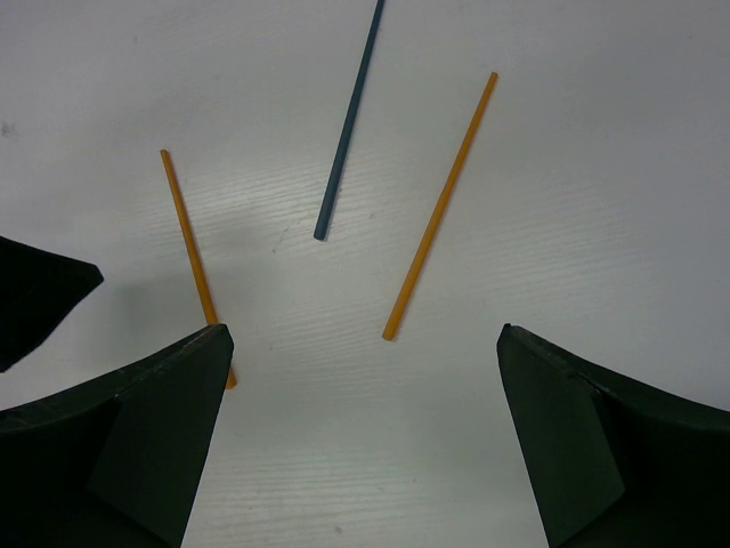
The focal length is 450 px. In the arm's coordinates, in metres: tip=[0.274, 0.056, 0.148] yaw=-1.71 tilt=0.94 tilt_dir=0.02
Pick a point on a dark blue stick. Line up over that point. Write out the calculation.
Dark blue stick: at (348, 126)
Where the gripper would land: (414, 317)
Gap right in the image ≈ -0.044 m
Gap up in the image ≈ 0.131 m
Image right, in the arm's axes = (cos(yaw), sin(yaw)) = (cos(-1.71), sin(-1.71)) = (-0.139, -0.990)
Image up, in the arm's axes = (-sin(yaw), cos(yaw)) = (0.990, -0.139)
Move = gap right × image right + gap up × image up = -0.044 × (-0.139, -0.990) + 0.131 × (0.990, -0.139) = (0.136, 0.025) m
Target = tip + move = (0.274, 0.056) + (0.136, 0.025) = (0.410, 0.081) m
Distance to move = √(0.136² + 0.025²) = 0.138 m
Lined up before moving (within 0.02 m)? 0.138 ≥ 0.02, so no
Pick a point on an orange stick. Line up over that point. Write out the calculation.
Orange stick: at (195, 257)
Where the gripper would land: (414, 317)
Gap right in the image ≈ -0.161 m
Gap up in the image ≈ 0.044 m
Image right, in the arm's axes = (cos(yaw), sin(yaw)) = (cos(-1.71), sin(-1.71)) = (-0.139, -0.990)
Image up, in the arm's axes = (-sin(yaw), cos(yaw)) = (0.990, -0.139)
Move = gap right × image right + gap up × image up = -0.161 × (-0.139, -0.990) + 0.044 × (0.990, -0.139) = (0.066, 0.153) m
Target = tip + move = (0.274, 0.056) + (0.066, 0.153) = (0.340, 0.209) m
Distance to move = √(0.066² + 0.153²) = 0.167 m
Lined up before moving (within 0.02 m)? 0.167 ≥ 0.02, so no
